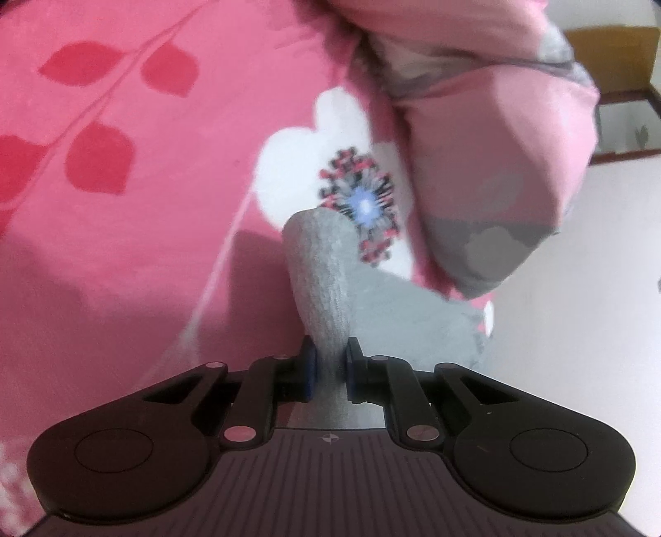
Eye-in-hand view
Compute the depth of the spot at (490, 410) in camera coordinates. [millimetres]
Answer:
About 64 millimetres.
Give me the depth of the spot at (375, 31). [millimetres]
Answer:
About 292 millimetres.
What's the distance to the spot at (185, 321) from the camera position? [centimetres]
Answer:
About 16.4 centimetres.
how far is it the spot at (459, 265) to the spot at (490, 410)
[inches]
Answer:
About 13.9 inches.
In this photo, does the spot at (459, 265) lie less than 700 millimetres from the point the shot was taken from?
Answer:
Yep.
